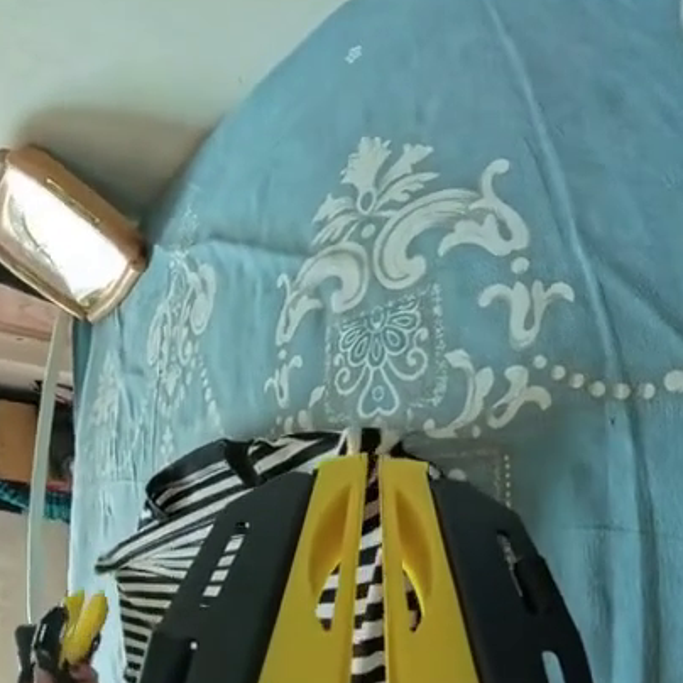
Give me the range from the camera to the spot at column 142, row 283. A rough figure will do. 35 inches
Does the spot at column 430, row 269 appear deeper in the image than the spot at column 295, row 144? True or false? False
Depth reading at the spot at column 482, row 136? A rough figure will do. 13 inches
